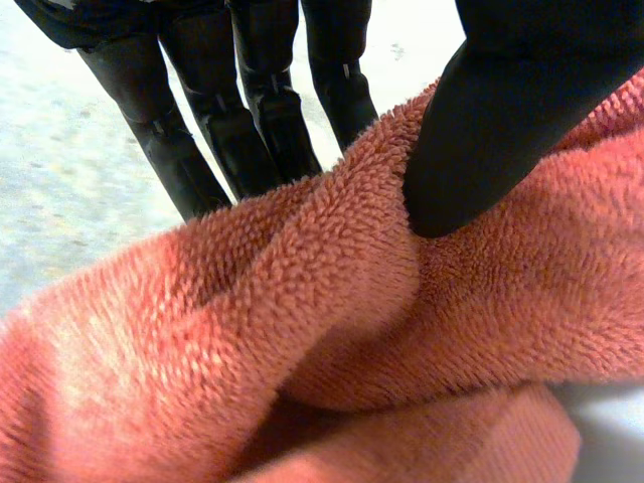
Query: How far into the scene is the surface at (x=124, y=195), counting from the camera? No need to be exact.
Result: 434 mm
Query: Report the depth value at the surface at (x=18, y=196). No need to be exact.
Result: 395 mm
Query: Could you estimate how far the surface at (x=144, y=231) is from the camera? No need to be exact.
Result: 442 mm
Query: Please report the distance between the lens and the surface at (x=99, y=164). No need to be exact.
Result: 425 mm
